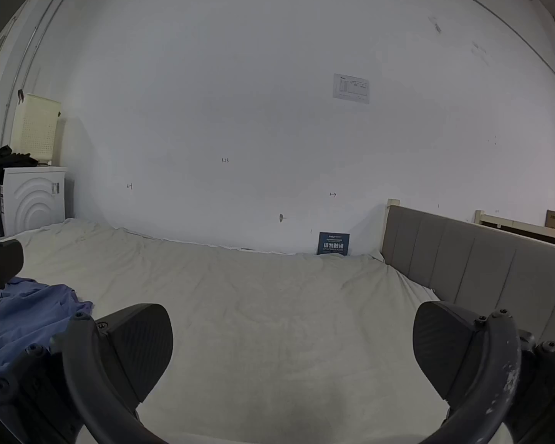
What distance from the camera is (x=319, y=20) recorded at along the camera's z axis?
3.113ft

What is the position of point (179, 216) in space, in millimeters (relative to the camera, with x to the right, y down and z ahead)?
(-574, -25, 1196)

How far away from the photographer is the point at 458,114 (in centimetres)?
103.1

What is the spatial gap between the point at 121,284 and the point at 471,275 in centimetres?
105.3

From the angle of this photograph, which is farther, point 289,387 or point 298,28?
point 298,28

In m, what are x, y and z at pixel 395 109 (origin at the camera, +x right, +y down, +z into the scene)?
(0.706, -0.669, 1.059)

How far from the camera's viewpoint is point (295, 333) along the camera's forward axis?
1.667 ft

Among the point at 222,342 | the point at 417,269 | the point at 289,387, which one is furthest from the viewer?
the point at 417,269

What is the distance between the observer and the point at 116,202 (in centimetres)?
119.3

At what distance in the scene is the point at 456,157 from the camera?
109.2cm

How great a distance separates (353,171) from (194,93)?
3.387ft

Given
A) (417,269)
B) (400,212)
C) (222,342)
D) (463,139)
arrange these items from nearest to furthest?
(222,342)
(417,269)
(400,212)
(463,139)

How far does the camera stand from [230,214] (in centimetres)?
119.0

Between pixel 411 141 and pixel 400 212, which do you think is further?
pixel 411 141

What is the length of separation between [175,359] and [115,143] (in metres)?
1.38

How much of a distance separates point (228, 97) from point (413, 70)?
3.959 ft

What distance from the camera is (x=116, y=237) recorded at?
3.146ft

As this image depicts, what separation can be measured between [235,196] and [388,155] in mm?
914

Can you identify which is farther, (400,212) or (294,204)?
(294,204)

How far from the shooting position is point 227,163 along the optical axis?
1.14 metres

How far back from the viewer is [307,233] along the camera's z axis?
3.946 ft

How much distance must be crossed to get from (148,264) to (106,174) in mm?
892

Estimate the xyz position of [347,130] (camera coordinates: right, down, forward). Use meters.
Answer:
(0.389, -0.508, 1.096)
